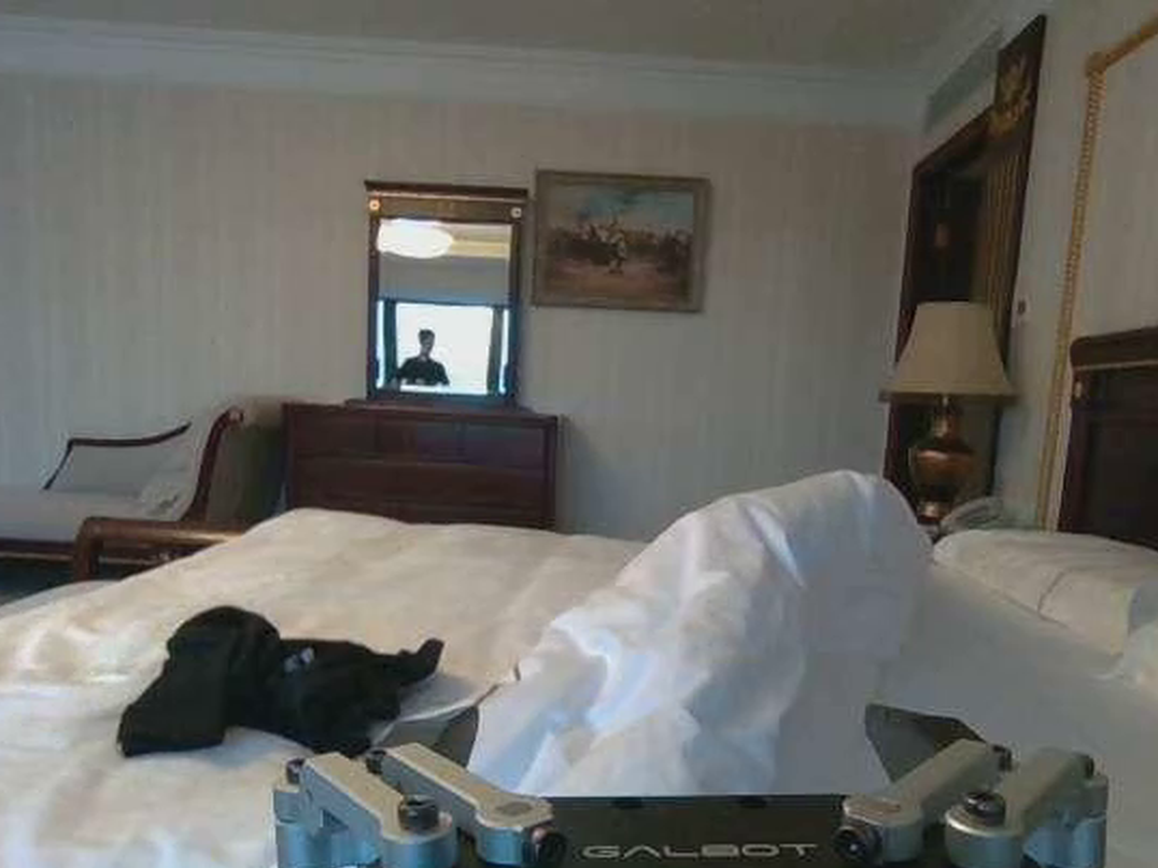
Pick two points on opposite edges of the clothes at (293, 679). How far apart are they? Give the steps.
Actual span: about 26.7 cm
Edges: (151, 681), (424, 679)
Span in pixels = sqrt((424 - 151)^2 + (681 - 679)^2) = 273 px
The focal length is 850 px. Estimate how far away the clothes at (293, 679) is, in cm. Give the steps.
Depth = focal length * actual span / span in pixels = 850 * 26.7 / 273 = 83.1 cm
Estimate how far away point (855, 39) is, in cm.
354.8
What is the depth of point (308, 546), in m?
1.675
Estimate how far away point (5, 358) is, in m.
3.995
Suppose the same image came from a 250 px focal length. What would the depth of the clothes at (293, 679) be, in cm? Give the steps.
Depth = focal length * actual span / span in pixels = 250 * 26.7 / 273 = 24.5 cm
